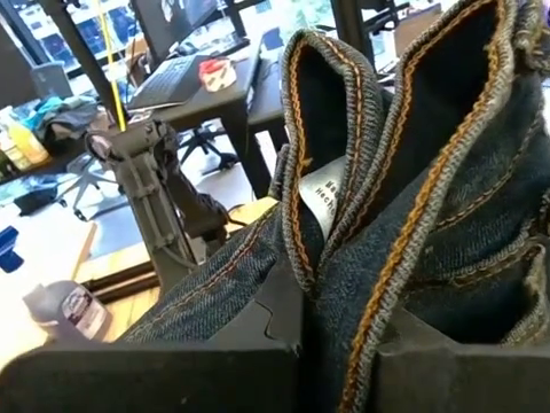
depth reading for the stitched waistband at (433, 200): 75 millimeters.
pixel (391, 174) camera range: 91 millimeters.
nearer item, pixel (364, 391) vs pixel (186, 113): Pixel (364, 391).
